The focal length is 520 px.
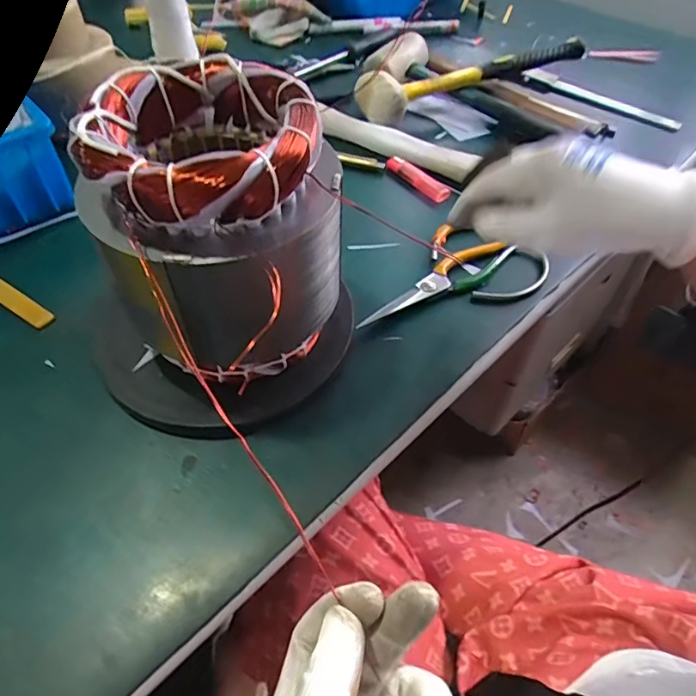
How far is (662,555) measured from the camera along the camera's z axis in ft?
3.517

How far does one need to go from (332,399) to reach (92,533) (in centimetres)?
17.5

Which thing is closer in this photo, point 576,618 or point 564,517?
point 576,618

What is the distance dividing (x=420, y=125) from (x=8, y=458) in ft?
1.800

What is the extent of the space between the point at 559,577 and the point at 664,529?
2.762 feet

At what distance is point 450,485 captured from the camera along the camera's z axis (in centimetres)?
112.9

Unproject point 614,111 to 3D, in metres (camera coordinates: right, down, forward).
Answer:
(0.339, -0.301, 0.657)

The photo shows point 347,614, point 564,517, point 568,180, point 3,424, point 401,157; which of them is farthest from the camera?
point 564,517

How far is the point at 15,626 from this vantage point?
278 mm

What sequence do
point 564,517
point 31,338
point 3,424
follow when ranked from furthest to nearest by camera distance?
point 564,517 > point 31,338 > point 3,424

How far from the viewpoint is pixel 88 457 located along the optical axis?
13.41 inches

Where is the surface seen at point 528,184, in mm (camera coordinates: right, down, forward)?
(112, -101, 320)

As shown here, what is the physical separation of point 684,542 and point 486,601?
2.926 feet

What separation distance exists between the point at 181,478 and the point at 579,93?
0.665 m

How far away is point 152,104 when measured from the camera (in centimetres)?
30.6

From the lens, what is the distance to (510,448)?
1154 millimetres

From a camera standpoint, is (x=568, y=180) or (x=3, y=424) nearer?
(x=568, y=180)

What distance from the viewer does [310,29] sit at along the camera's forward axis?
774 millimetres

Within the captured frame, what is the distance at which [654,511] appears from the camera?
1.131 metres

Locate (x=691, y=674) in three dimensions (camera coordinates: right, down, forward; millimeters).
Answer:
(233, 221, 351)

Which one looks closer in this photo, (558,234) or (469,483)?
(558,234)

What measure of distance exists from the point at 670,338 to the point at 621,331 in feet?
3.021

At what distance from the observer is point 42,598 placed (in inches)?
11.37
